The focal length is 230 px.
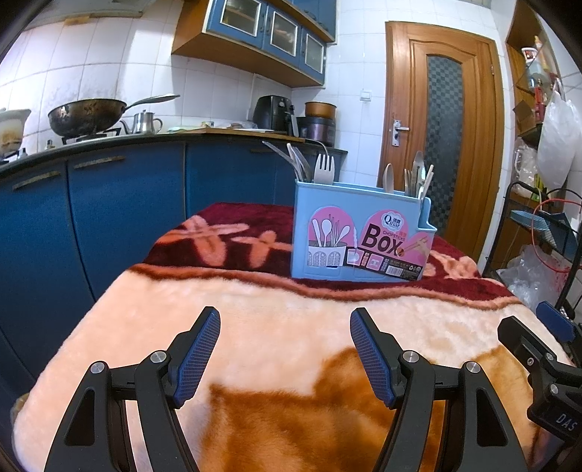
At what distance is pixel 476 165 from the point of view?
1.058 meters

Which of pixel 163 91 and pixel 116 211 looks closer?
pixel 116 211

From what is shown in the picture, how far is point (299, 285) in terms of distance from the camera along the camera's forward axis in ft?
0.801

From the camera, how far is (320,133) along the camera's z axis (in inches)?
55.94

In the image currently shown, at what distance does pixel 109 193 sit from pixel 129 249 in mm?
179

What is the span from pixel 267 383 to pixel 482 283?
35.2cm

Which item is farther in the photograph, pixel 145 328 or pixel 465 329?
pixel 465 329

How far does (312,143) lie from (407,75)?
83.9 centimetres

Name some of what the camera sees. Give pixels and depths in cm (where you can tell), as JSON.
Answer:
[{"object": "wok", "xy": [88, 117]}, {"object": "light blue utensil box", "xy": [361, 234], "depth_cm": 24.8}]

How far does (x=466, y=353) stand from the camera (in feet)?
0.479

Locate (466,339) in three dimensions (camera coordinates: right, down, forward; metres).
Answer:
(0.179, 0.100, 0.163)

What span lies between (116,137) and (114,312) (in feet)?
1.696

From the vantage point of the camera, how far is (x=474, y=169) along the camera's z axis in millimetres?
1072

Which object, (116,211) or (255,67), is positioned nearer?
(116,211)

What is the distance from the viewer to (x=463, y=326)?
0.597ft

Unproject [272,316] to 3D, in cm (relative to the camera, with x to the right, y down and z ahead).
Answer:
(-1.6, 7.1, 19.3)

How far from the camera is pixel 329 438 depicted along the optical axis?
0.092 m

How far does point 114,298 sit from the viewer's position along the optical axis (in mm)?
181
